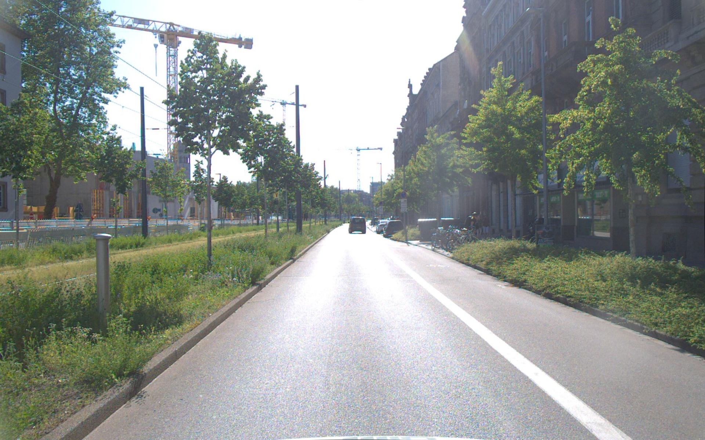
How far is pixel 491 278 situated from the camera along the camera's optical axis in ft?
55.0

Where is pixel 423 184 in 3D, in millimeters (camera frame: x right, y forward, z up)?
(4820, 43973, 2278)

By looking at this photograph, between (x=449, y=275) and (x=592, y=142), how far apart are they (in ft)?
17.5

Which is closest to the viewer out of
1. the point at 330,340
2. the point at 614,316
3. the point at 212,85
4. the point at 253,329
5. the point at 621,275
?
the point at 330,340

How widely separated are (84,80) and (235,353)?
163 ft

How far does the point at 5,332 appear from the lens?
24.4 ft

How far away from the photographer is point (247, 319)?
9129 mm

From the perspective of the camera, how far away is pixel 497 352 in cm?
712

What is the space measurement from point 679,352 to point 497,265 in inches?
399

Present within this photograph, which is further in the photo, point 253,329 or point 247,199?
point 247,199

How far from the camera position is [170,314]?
9.05 m

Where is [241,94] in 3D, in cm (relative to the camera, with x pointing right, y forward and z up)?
(-262, 1338, 262)

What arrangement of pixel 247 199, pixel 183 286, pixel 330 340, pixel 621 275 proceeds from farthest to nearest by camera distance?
pixel 247 199 > pixel 621 275 > pixel 183 286 > pixel 330 340

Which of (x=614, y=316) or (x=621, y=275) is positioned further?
(x=621, y=275)

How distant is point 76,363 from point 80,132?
49.6m

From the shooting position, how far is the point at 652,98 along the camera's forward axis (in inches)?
511

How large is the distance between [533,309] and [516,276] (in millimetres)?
4378

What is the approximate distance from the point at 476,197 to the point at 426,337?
145 ft

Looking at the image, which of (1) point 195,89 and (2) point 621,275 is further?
(1) point 195,89

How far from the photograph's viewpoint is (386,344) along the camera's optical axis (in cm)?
752

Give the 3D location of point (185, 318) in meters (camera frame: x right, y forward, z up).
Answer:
(-2.49, 8.54, -1.40)

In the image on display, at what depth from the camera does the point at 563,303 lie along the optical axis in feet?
38.5

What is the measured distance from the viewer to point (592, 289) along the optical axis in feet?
36.7
